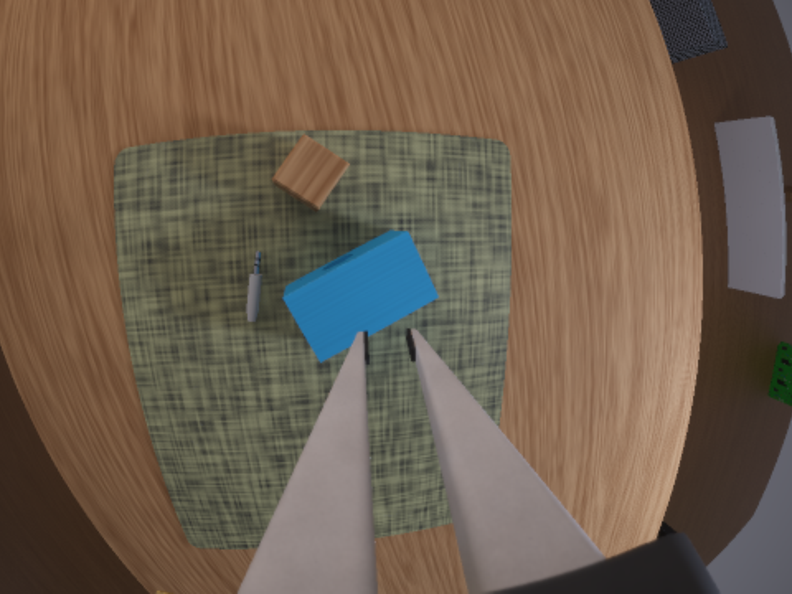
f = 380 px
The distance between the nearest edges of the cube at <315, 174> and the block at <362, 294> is 3.0 cm.
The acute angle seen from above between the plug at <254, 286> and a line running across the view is 81 deg.
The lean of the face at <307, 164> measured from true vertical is 90 deg.
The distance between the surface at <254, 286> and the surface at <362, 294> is 6.7 cm.
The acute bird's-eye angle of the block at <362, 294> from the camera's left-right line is 26 deg.
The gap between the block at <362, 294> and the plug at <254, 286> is 1.5 cm.
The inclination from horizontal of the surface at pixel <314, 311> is 0 deg.
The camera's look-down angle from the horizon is 72 deg.
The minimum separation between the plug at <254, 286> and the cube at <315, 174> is 3.7 cm.
